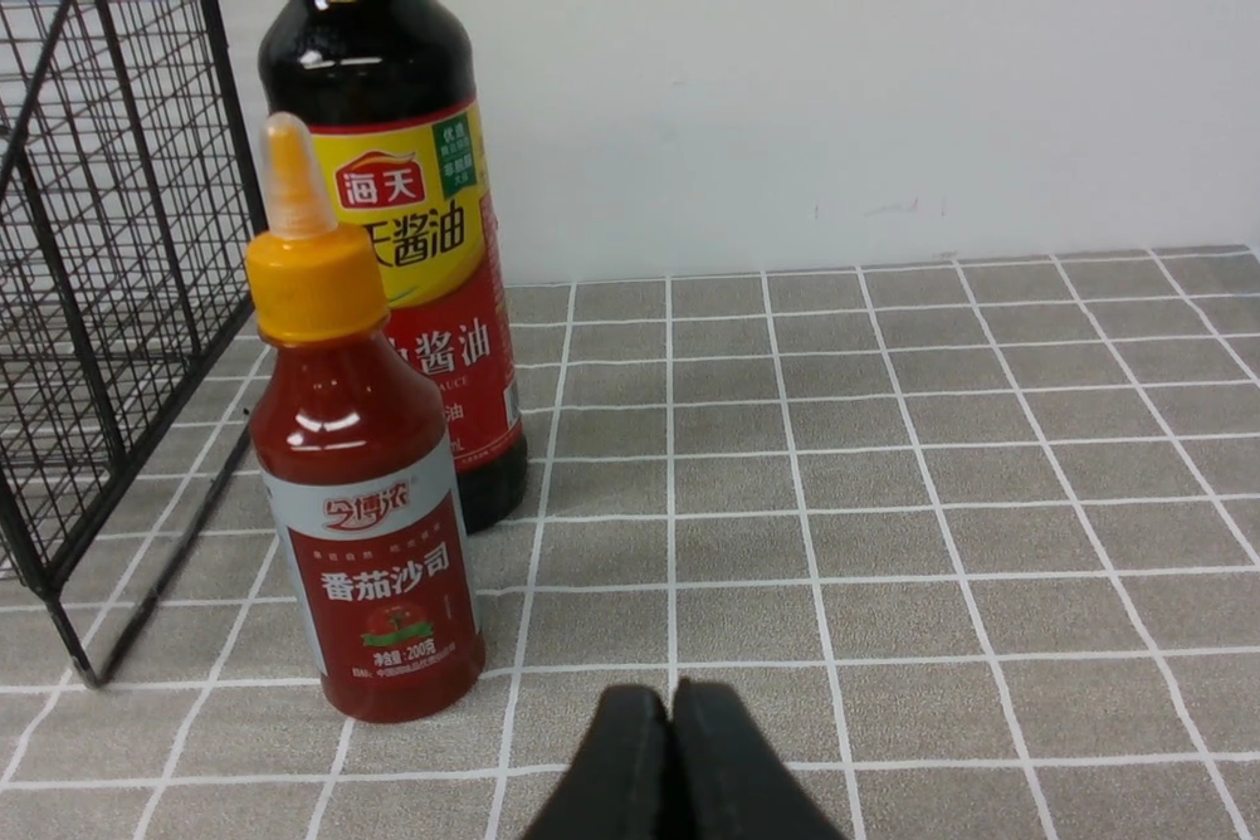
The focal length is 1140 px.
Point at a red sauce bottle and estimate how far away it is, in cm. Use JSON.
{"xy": [347, 423], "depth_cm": 28.8}
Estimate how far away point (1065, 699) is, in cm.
33.6
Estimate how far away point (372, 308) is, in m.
0.285
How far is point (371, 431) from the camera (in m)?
0.290
